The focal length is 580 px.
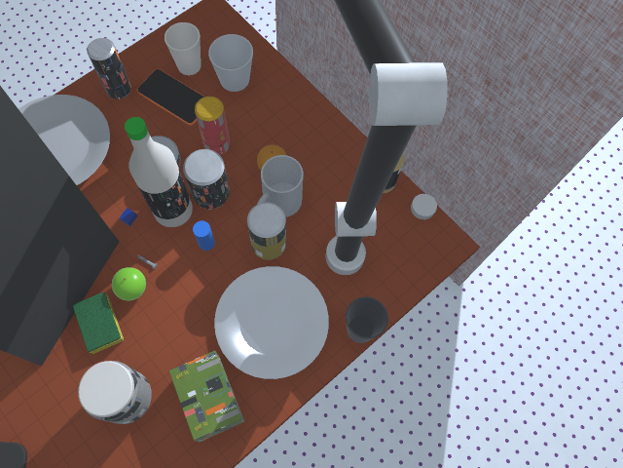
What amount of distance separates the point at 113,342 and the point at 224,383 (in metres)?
0.223

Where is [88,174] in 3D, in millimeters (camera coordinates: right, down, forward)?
(-436, -117, 1119)

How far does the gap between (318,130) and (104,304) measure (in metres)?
0.541

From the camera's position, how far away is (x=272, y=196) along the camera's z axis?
1.045 metres

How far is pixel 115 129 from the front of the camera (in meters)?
1.182

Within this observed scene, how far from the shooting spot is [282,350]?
1025mm

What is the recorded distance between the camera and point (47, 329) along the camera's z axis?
96.7cm

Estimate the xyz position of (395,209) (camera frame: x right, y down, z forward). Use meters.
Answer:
(0.164, -0.048, 1.138)

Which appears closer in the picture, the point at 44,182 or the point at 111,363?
the point at 44,182

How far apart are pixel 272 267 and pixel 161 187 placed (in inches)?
9.90

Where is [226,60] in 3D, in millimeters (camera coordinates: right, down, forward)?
(-180, -365, 1221)

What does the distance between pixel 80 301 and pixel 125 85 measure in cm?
45.7

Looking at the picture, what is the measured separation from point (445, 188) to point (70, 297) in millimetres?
908

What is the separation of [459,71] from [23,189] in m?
0.807

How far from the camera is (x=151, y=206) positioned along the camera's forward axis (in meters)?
1.029

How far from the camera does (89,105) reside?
117.5 centimetres

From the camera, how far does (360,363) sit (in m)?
1.661

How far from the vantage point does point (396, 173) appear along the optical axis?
1.079m

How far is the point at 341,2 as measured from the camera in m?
0.626
